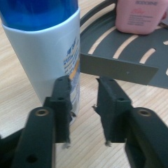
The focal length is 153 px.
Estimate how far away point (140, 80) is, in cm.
20.8
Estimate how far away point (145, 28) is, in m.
0.250
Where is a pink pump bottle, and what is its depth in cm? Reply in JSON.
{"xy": [141, 15], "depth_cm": 23.2}
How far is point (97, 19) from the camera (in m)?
0.282
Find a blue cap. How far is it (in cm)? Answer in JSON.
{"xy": [39, 14], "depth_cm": 8.1}
